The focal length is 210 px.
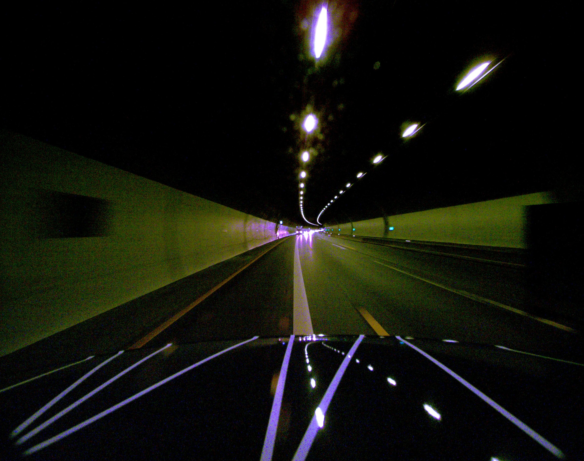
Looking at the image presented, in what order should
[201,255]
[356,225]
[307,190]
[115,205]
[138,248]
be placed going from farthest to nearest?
[356,225] → [307,190] → [201,255] → [138,248] → [115,205]

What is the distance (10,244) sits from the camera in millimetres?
2931

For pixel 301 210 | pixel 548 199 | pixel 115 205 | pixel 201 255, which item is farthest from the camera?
pixel 301 210

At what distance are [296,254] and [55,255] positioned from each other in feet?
37.3

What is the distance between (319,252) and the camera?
564 inches

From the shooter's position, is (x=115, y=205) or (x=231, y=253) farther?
(x=231, y=253)

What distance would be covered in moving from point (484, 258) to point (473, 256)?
20 cm

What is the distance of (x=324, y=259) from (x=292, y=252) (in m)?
4.49

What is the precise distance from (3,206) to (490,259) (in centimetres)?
715

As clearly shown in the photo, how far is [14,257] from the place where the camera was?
9.77ft

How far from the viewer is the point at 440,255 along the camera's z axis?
427 cm

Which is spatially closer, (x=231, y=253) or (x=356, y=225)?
(x=231, y=253)

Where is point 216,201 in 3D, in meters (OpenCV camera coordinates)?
(-3.68, -1.52, 9.83)

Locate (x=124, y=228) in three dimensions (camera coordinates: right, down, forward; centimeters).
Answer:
(-402, -11, 489)

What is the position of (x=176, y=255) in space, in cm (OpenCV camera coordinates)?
(-397, 76, 698)

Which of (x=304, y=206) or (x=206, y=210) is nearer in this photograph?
(x=206, y=210)

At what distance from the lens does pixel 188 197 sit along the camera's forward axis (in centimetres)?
735

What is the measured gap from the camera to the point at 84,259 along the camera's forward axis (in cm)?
394

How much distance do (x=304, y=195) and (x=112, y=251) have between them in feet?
109

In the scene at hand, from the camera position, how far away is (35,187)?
10.3 ft

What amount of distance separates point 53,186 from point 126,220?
5.48 feet

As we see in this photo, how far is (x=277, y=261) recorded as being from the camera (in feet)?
36.9

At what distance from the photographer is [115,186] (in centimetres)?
447
